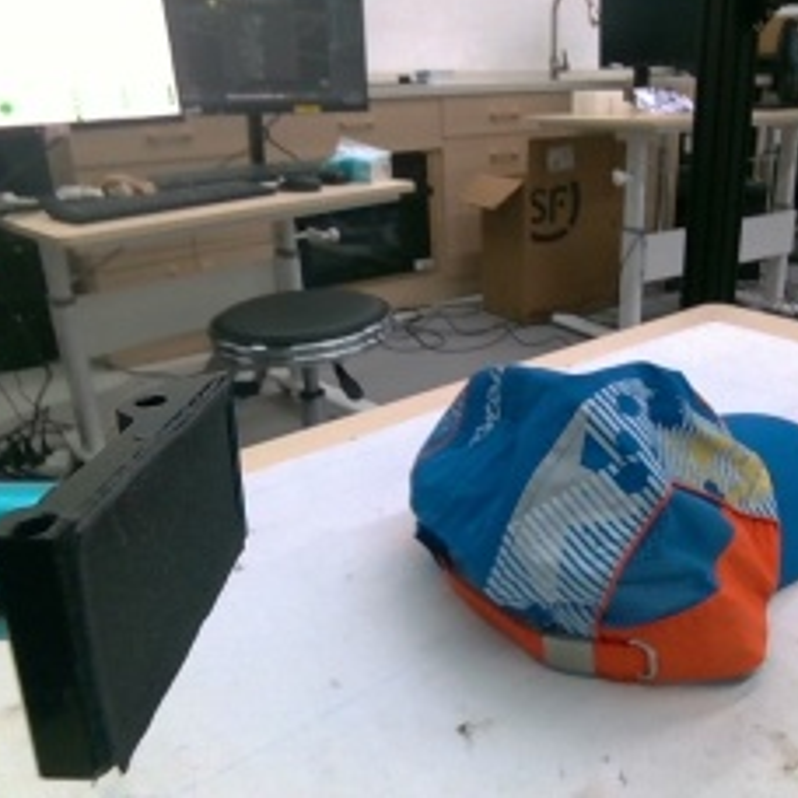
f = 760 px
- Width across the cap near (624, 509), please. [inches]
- 6.8 in
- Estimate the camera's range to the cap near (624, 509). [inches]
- 11.1 in
